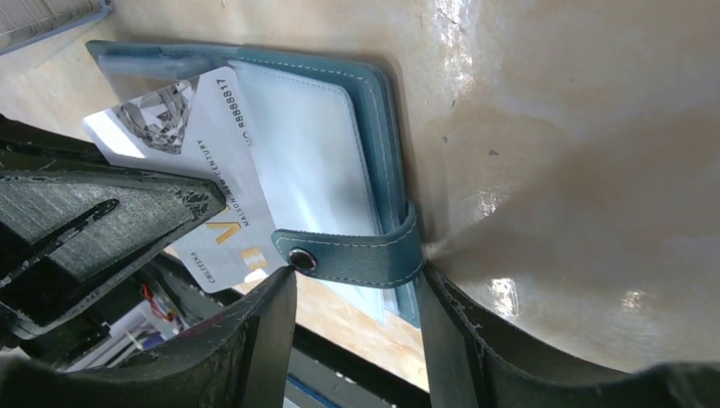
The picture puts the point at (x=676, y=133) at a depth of 7.4 centimeters.
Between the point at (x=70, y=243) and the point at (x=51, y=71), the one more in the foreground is the point at (x=70, y=243).
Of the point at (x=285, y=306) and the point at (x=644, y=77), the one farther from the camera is the point at (x=285, y=306).
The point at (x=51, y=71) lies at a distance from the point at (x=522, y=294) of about 32.1 centimeters.
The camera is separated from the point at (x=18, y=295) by 15.2 centimeters.
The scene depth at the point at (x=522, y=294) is 12.3 centimeters.
